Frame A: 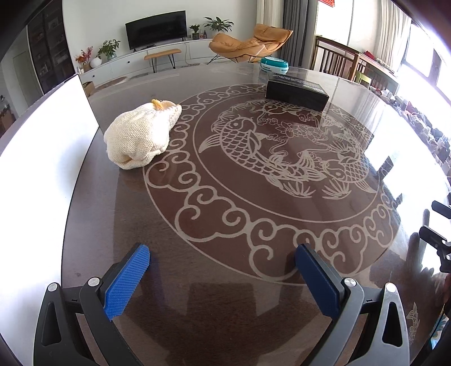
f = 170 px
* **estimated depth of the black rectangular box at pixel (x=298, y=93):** 219 mm
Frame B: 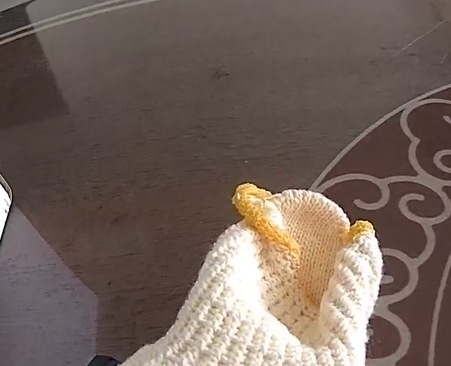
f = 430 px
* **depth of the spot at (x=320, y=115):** 174 mm
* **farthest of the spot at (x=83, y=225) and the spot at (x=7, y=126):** The spot at (x=7, y=126)
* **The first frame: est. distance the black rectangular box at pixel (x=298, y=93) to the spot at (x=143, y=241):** 283 mm
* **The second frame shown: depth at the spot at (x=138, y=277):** 138 mm
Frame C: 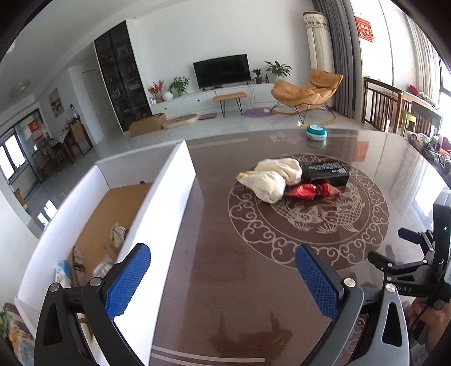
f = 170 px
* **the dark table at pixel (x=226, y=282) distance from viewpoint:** 231 mm
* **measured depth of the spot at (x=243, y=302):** 203 mm
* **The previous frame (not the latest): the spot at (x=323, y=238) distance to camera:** 105 mm
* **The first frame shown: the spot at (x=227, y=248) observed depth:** 117 mm
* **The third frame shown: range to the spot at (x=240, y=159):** 468 mm
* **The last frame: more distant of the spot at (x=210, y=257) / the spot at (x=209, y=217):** The spot at (x=209, y=217)
